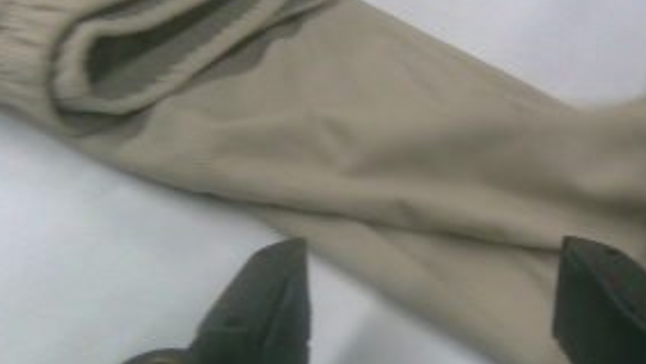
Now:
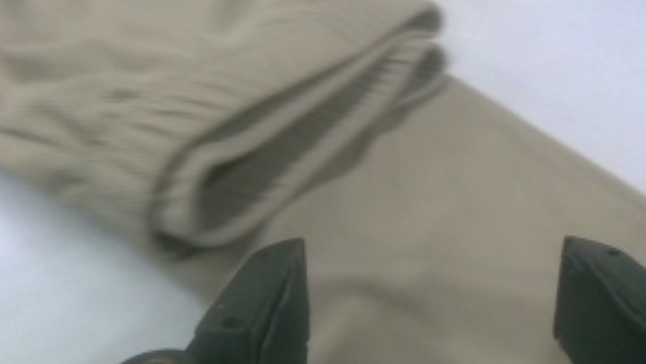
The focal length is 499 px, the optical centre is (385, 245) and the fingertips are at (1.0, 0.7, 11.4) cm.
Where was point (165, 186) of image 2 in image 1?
[58, 55]
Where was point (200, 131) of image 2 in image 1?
[88, 7]
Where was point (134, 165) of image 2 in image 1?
[28, 40]
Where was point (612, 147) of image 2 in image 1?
[496, 46]
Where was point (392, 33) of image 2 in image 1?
out of view
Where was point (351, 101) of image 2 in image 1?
[245, 6]
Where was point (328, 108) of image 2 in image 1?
[222, 10]
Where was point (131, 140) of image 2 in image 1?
[26, 20]
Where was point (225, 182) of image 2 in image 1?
[126, 70]
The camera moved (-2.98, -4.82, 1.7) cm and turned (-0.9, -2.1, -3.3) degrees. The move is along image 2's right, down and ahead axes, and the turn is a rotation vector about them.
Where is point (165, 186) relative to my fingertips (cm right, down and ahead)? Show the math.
Match in image 1: (58, 55)
Lens distortion: small
With the camera's turn undone = (58, 55) rotated by (0.9, 2.1, 3.3) degrees = (93, 33)
Parallax in y = 33 - 186 = -153 px
Pixels from centre = 33 - 245 = -212 px
Depth = (focal length · move down - pixels from centre · move ahead) / parallax = (499 · (-4.82) - (-212) · 1.7) / (-153) = (-2405.18 - (-360.4)) / (-153) = -2044.78 / (-153) = 13.4 cm
Right of the camera = (x - centre x) · depth / focal length = (165 - 385) · 13.4 / 499 = -5.9 cm
Down from the camera = (y - centre y) · depth / focal length = (186 - 245) · 13.4 / 499 = -1.6 cm
Offset = (right, down, depth) - fingertips = (-5.9, -1.6, 13.4) - (1.0, 0.7, 11.4) = (-6.9, -2.3, 2.0) cm
Between the fingers? no
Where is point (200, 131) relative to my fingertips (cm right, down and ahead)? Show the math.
Match in image 1: (88, 7)
Lens distortion: small
With the camera's turn undone = (88, 7) rotated by (0.9, 2.1, 3.3) degrees = (124, -14)
Parallax in y = -14 - 131 = -145 px
Pixels from centre = -14 - 245 = -259 px
Depth = (focal length · move down - pixels from centre · move ahead) / parallax = (499 · (-4.82) - (-259) · 1.7) / (-145) = (-2405.18 - (-440.3)) / (-145) = -1964.88 / (-145) = 13.6 cm
Right of the camera = (x - centre x) · depth / focal length = (200 - 385) · 13.6 / 499 = -5.0 cm
Down from the camera = (y - centre y) · depth / focal length = (131 - 245) · 13.6 / 499 = -3.1 cm
Offset = (right, down, depth) - fingertips = (-5.0, -3.1, 13.6) - (1.0, 0.7, 11.4) = (-6.0, -3.8, 2.2) cm
Between the fingers? no
